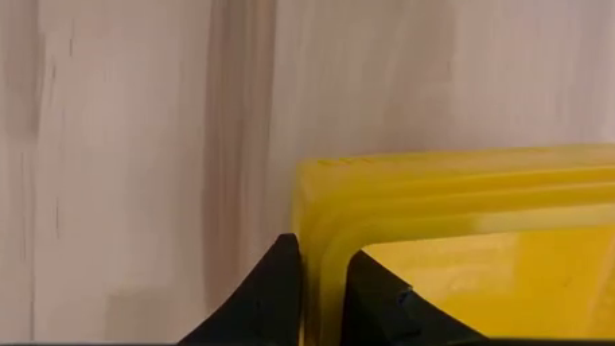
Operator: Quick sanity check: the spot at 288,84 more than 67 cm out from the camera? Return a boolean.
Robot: False
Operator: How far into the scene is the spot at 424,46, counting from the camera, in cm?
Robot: 35.6 cm
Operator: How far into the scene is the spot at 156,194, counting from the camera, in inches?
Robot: 11.9 in
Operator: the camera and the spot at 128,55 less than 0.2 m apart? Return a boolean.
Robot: False
